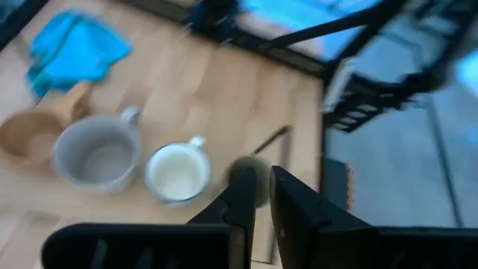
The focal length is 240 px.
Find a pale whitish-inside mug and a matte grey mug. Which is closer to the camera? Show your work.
Pale whitish-inside mug: pixel (178, 167), depth ≈ 35.2 cm
Matte grey mug: pixel (97, 149), depth ≈ 39.4 cm
Comparison: 35.2 < 39.4
Closer to the camera: pale whitish-inside mug
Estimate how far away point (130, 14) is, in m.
0.601
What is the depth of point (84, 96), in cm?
38.0
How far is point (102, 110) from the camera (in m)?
0.438
